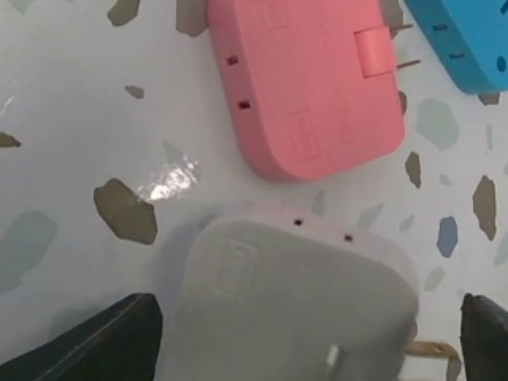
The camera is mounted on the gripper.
If the photo is flipped horizontally, on which side of the blue plug at column 475, row 7 would the white plug at column 300, row 351 appear: right or left?
right

If the photo is rotated 90 degrees clockwise, which ends up farther left: the pink plug at column 305, row 61 or the white plug at column 300, row 351?
the white plug

Suppose the pink plug at column 305, row 61 is moved to where the blue plug at column 475, row 7 now sits. Which way does it go in the image, right or left?
right

Which is safer from a crop that removes the top part of the photo, the white plug at column 300, row 351 or the blue plug at column 475, row 7?
the white plug

